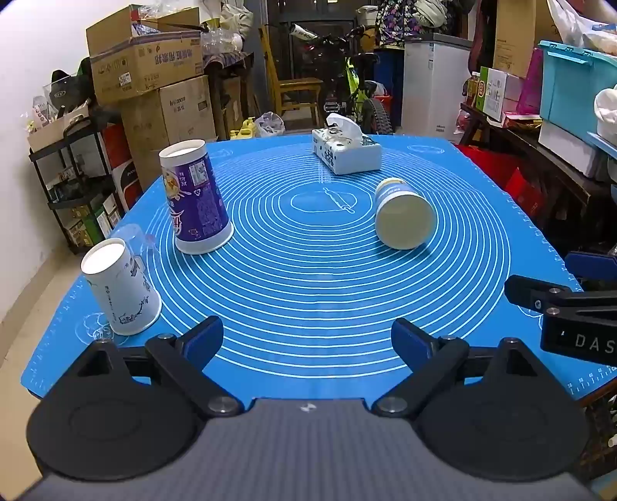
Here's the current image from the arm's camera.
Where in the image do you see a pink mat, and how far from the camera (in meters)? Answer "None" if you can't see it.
None
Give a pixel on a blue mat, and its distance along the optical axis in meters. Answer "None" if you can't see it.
(308, 293), 0.278 m
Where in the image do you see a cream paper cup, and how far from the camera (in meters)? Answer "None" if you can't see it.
(402, 218), 0.298 m
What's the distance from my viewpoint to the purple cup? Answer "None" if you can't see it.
0.299 m
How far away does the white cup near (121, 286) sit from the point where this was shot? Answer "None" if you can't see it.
0.215 m
